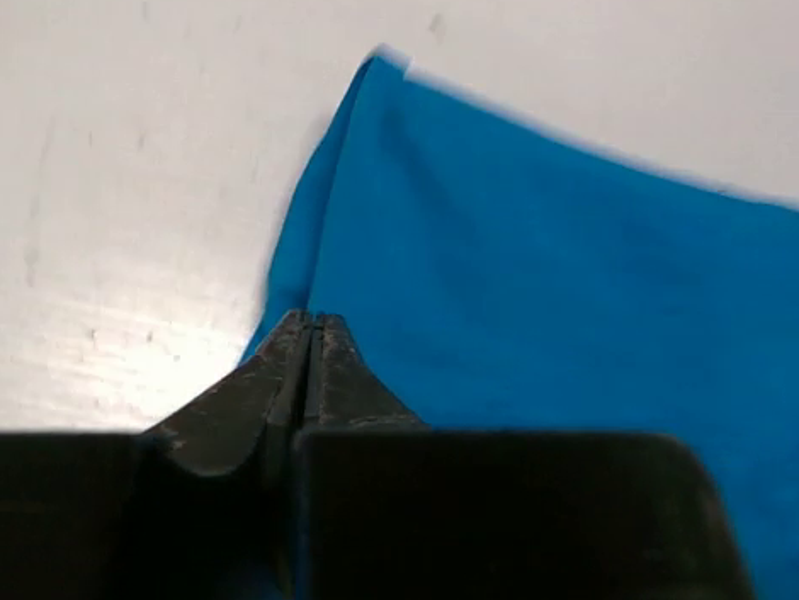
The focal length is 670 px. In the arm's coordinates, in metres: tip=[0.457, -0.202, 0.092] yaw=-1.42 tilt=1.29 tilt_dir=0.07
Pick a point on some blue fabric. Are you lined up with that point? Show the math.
Blue fabric: pixel (526, 281)
Going straight down, the gripper lands at: (259, 396)
Gap right in the picture ≈ 0.087 m
Gap up in the picture ≈ 0.038 m
Picture right, in the arm's axes = (cos(yaw), sin(yaw)) = (cos(-1.42), sin(-1.42)) = (0.150, -0.989)
Picture up, in the arm's axes = (-sin(yaw), cos(yaw)) = (0.989, 0.150)
Move = gap right × picture right + gap up × picture up = 0.087 × (0.150, -0.989) + 0.038 × (0.989, 0.150) = (0.051, -0.080) m
Target = tip + move = (0.457, -0.202) + (0.051, -0.080) = (0.508, -0.282) m
Length of the move = √(0.051² + (-0.080)²) = 0.095 m
Lined up (within 0.02 m)? 0.095 ≥ 0.02, so no
